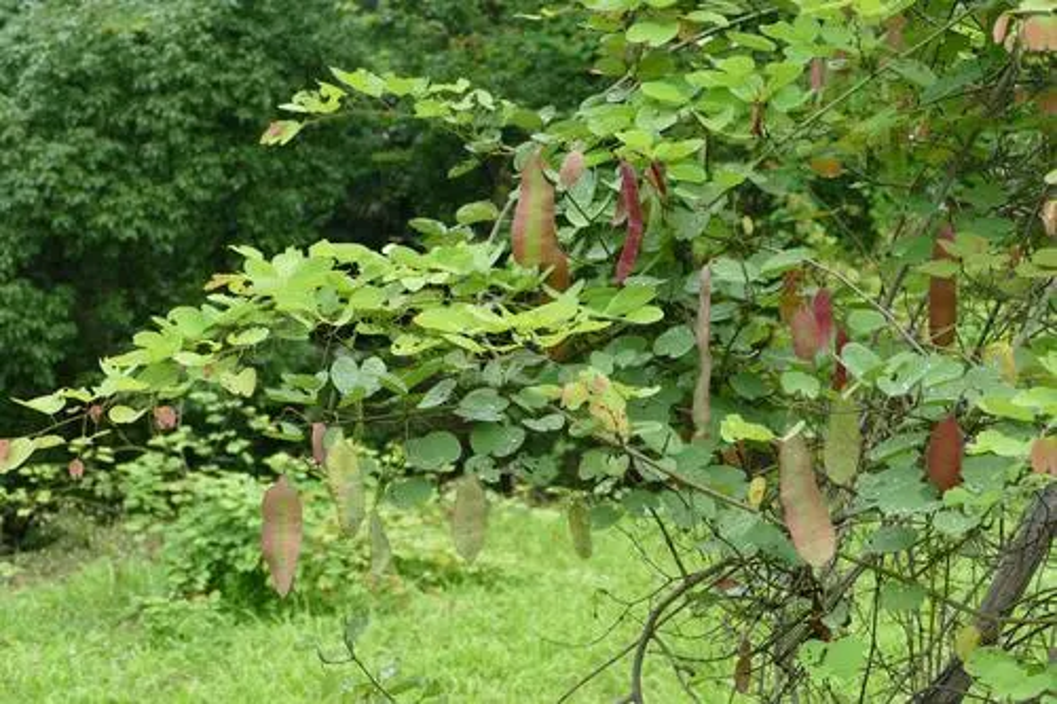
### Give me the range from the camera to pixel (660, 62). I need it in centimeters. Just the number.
326.5

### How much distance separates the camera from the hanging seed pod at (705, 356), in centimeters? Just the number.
293.0

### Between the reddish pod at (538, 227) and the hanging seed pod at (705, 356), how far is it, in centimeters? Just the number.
26.6

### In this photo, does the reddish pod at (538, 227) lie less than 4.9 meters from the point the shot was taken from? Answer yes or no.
Yes.

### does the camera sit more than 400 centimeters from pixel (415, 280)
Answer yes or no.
No.

